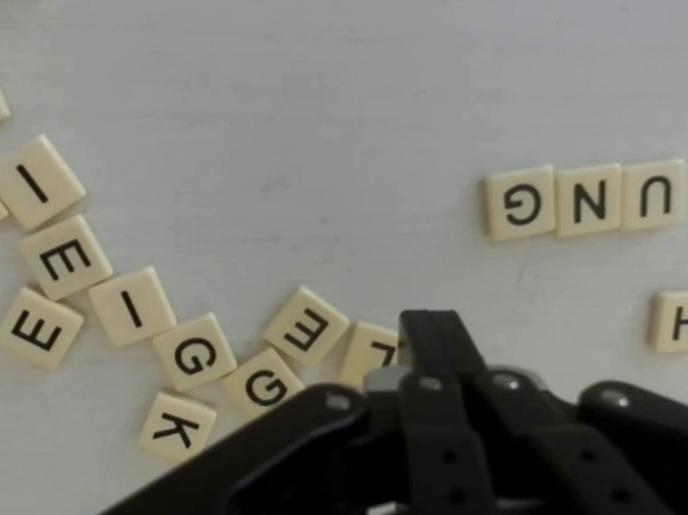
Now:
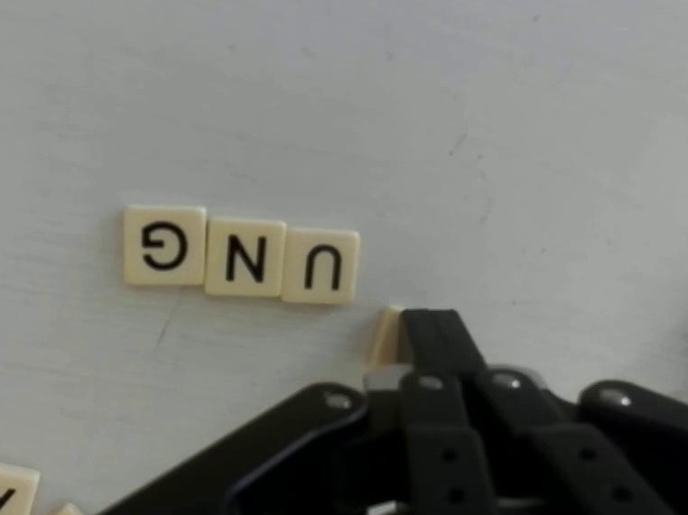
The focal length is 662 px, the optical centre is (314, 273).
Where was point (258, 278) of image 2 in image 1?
[601, 216]
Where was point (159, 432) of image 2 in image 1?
[525, 356]
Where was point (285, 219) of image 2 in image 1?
[620, 161]
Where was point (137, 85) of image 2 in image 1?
[486, 74]
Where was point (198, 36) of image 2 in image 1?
[531, 19]
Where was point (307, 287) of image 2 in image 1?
[642, 215]
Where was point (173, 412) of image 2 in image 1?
[535, 339]
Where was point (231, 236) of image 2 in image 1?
[576, 185]
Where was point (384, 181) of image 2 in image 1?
out of view
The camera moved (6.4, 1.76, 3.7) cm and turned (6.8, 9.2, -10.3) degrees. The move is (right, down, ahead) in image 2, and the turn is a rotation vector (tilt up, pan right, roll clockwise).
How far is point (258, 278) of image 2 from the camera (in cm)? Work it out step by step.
Same point in image 1: (601, 216)
Lens distortion: small
Corrected for the turn = (601, 216) rotated by (-6.8, -9.2, 10.3) degrees = (481, 336)
Shift in x = 481 - 258 = 223 px
Pixels from centre = 481 - 314 = 167 px
Depth = (focal length * move right - pixels from centre * move ahead) / shift = (662 * 6.4 - 167 * 3.7) / 223 = (4236.8 - 617.9) / 223 = 3618.9 / 223 = 16.2 cm
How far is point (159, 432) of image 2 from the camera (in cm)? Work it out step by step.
Same point in image 1: (525, 356)
Lens distortion: small
Corrected for the turn = (525, 356) rotated by (-6.8, -9.2, 10.3) degrees = (392, 460)
Shift in x = 392 - 159 = 233 px
Pixels from centre = 392 - 314 = 78 px
Depth = (focal length * move right - pixels from centre * move ahead) / shift = (662 * 6.4 - 78 * 3.7) / 233 = (4236.8 - 288.6) / 233 = 3948.2 / 233 = 16.9 cm
